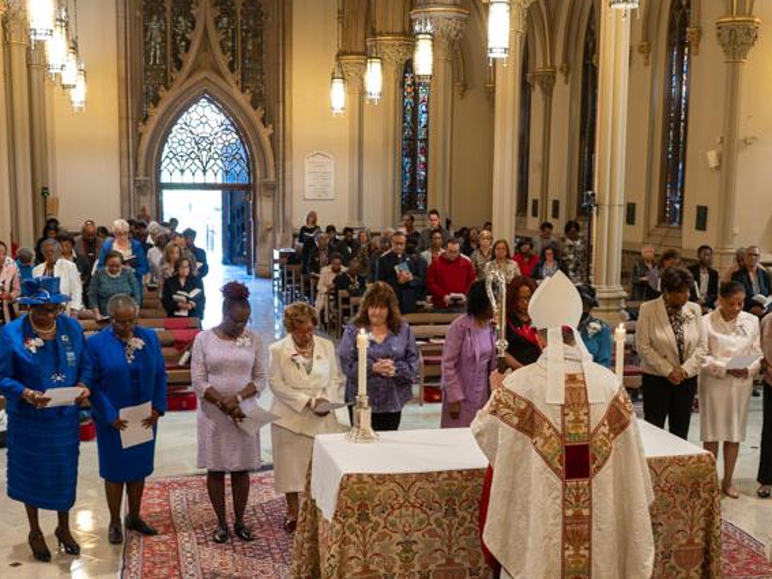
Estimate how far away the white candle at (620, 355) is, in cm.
585.7
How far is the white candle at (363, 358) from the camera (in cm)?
575.8
